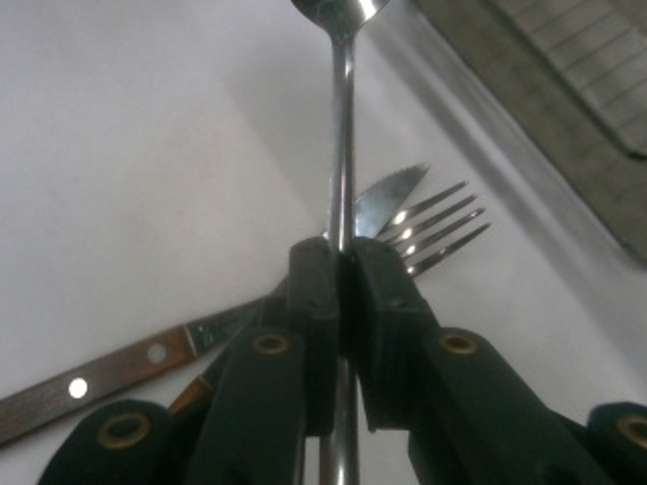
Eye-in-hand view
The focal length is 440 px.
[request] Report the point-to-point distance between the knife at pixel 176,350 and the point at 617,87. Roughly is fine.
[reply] 153 millimeters
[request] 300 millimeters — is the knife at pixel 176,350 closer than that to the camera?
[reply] yes
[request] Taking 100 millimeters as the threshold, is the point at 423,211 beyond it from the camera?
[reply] yes
